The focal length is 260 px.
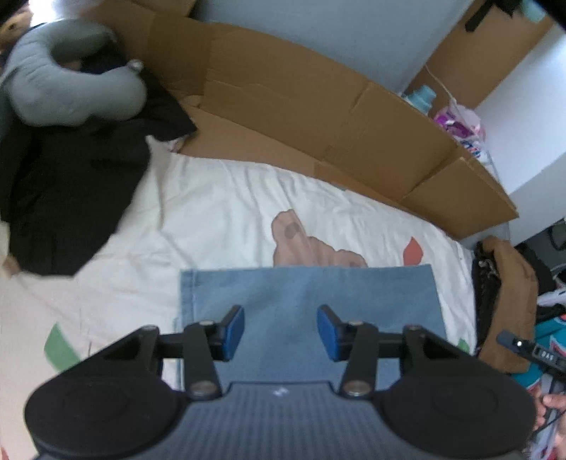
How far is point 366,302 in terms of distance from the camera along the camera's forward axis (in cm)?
37.2

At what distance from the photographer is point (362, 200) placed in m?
0.49

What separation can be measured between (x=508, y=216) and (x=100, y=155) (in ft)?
2.46

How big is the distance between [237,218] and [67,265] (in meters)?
0.28

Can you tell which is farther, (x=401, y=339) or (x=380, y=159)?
(x=380, y=159)

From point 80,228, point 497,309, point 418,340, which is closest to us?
point 418,340

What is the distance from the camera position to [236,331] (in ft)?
0.37

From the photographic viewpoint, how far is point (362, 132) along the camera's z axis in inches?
17.81

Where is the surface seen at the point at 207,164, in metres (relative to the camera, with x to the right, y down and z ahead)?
(-0.136, -0.133, 0.423)

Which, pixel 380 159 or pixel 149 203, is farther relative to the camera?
pixel 380 159

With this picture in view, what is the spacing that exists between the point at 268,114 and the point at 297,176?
15.2 cm

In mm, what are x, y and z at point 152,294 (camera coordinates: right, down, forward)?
(-183, 72, 320)

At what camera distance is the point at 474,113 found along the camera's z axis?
47.3 centimetres

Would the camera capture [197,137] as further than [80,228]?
Yes

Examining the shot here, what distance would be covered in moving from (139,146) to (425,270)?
514 mm

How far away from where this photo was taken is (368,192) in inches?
21.00

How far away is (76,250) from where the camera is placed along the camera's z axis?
28.8 cm

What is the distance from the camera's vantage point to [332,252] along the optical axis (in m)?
0.41

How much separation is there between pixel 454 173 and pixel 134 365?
526mm

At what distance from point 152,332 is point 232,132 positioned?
509mm

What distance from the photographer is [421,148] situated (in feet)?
1.41

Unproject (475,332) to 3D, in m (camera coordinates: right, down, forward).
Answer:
(0.417, 0.200, 0.447)

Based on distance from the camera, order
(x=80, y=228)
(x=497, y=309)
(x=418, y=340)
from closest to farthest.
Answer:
(x=418, y=340) < (x=80, y=228) < (x=497, y=309)
